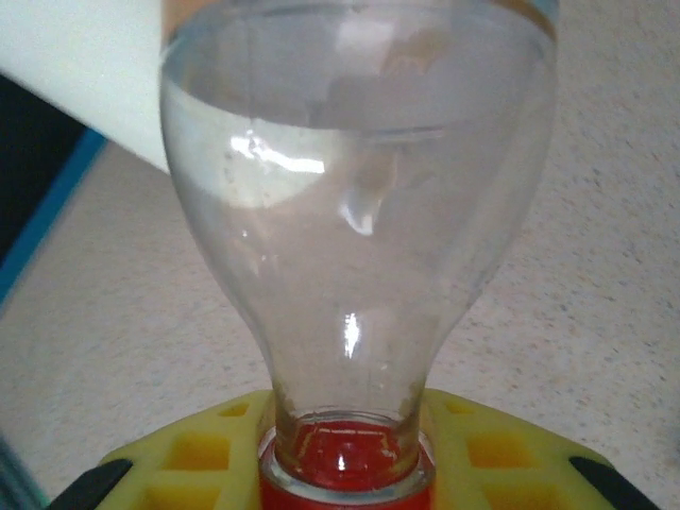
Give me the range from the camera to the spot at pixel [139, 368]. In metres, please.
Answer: About 0.410 m from the camera.
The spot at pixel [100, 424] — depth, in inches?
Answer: About 15.9 in from the camera.
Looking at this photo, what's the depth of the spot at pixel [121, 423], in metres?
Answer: Its depth is about 0.394 m.
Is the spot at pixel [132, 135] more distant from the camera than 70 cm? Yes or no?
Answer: No
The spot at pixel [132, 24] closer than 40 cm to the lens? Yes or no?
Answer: Yes
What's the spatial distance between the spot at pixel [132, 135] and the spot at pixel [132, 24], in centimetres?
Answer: About 10.1 cm.
